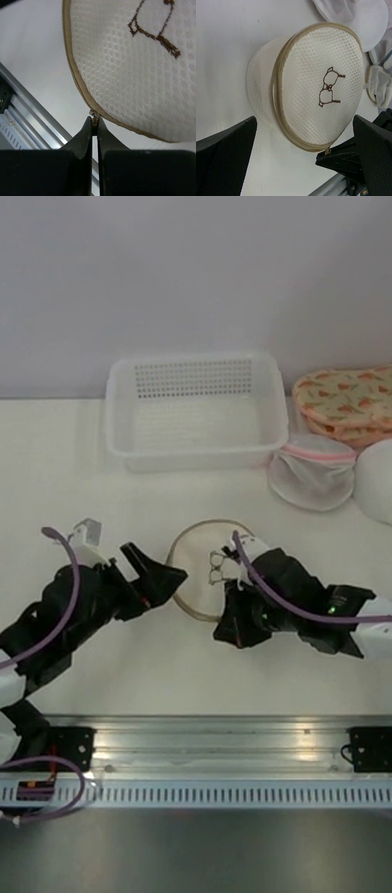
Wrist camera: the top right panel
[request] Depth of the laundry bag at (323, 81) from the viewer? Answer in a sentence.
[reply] Its depth is about 20.9 cm.
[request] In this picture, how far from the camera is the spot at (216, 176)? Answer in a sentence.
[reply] I'd estimate 8.6 cm.
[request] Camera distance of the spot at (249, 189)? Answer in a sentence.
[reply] The camera is 24.9 cm from the spot at (249, 189).
